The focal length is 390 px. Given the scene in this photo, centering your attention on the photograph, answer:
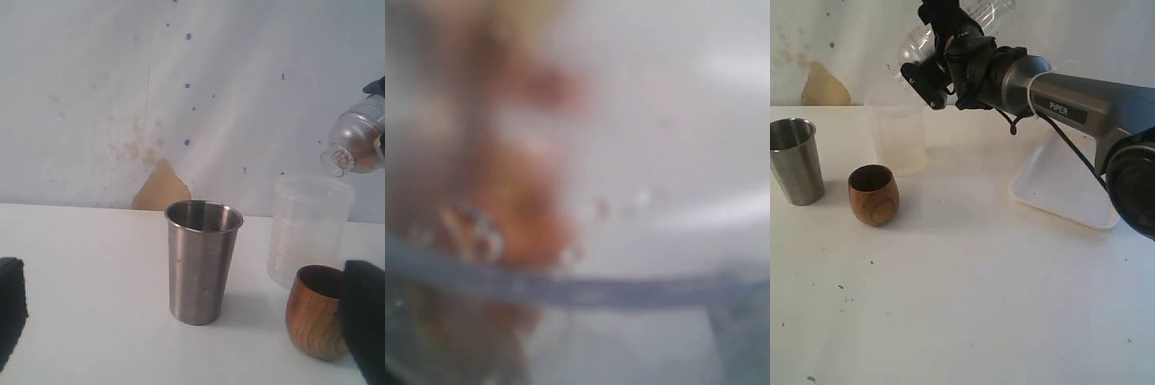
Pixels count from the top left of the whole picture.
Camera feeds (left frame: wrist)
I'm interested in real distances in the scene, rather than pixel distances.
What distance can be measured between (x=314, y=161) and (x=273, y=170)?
3.03 inches

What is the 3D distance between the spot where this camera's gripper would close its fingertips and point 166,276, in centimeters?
43.7

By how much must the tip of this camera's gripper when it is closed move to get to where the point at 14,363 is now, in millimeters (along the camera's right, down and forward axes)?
(-166, 136, 259)

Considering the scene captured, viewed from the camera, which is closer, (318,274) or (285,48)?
(318,274)

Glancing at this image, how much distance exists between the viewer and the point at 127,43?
2.149 ft

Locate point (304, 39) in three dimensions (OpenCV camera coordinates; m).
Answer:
(0.191, -0.260, 0.673)

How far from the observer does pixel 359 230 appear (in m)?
0.75

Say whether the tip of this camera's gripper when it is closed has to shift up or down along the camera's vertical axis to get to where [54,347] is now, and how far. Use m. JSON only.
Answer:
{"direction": "down", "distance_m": 0.130}

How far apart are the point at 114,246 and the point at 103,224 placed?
0.09m

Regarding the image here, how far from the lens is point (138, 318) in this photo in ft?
1.50

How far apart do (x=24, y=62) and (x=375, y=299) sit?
68.9 centimetres

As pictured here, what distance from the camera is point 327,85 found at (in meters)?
0.70

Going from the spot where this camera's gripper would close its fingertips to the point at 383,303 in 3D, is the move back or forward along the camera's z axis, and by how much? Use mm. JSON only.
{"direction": "back", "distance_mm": 21}

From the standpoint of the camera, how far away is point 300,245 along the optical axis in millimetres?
519

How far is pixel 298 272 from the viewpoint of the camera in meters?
0.43

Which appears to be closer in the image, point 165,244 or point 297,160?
point 165,244

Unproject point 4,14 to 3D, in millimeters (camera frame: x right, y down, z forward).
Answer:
(-307, -291, 627)

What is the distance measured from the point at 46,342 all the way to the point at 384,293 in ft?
1.27

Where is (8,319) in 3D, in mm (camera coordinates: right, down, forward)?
(-50, 34, 107)

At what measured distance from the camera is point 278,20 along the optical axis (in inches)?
25.94

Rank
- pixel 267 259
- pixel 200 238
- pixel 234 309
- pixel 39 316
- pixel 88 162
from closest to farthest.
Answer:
pixel 200 238, pixel 39 316, pixel 234 309, pixel 267 259, pixel 88 162

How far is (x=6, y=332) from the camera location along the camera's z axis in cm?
10.7

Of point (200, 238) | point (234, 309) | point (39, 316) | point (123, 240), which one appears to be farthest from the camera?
point (123, 240)

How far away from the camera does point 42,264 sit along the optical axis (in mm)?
545

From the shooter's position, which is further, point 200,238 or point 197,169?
point 197,169

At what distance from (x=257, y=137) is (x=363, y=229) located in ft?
0.86

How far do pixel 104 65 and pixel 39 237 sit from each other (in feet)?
1.00
